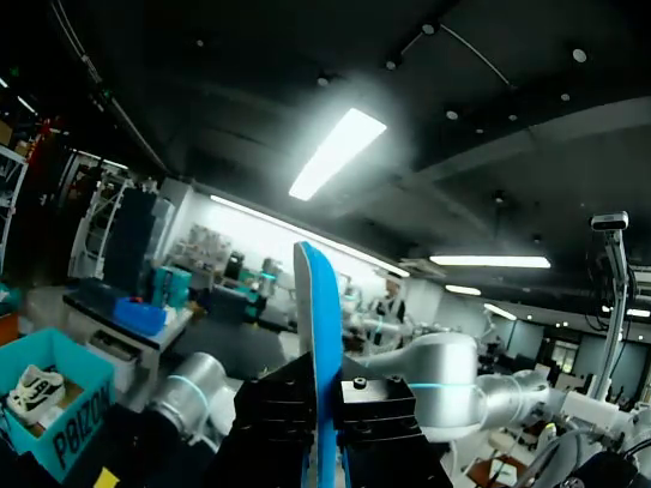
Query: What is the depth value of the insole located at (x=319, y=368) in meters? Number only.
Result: 0.09
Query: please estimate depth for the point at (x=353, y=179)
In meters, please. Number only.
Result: 3.59
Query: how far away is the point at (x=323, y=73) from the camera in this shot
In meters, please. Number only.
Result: 2.01
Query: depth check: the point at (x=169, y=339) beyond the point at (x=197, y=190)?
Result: no
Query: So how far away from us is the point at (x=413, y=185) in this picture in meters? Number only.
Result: 3.06
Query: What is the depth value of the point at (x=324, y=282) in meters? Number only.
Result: 0.10
